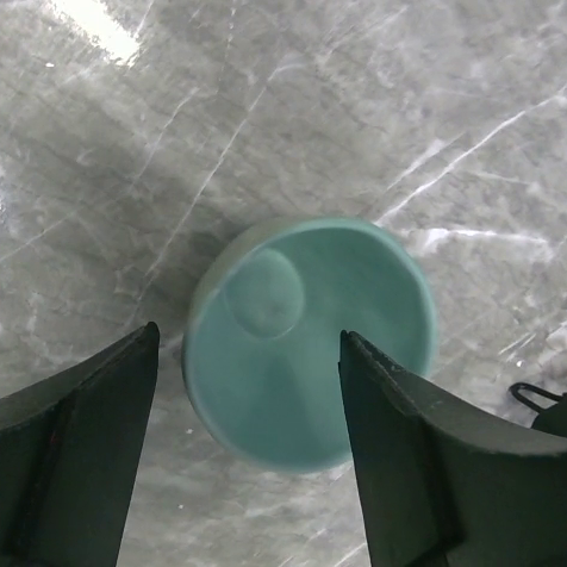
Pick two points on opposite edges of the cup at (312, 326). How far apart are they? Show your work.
Actual size ≈ 8.3 cm
Edge pixels: (213, 436), (392, 238)
Size in the image = √((392 − 213)² + (436 − 238)²) = 267 px
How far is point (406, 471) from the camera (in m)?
0.08
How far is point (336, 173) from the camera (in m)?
0.20
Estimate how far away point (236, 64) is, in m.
0.17
